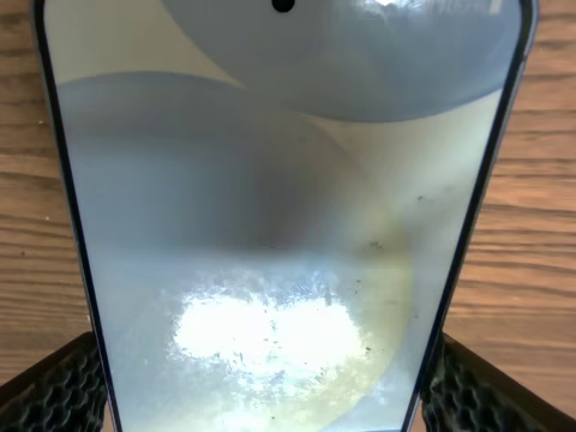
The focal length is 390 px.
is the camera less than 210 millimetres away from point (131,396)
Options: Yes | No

Yes

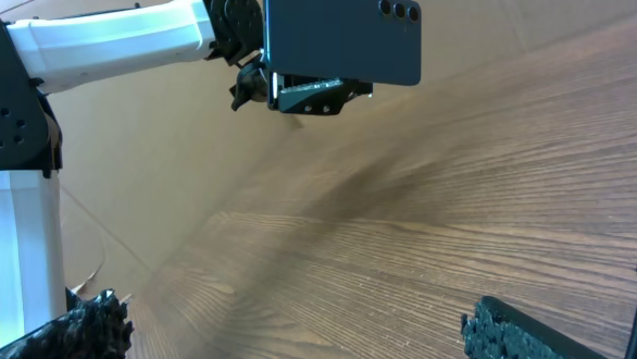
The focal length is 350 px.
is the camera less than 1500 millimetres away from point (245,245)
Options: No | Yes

Yes

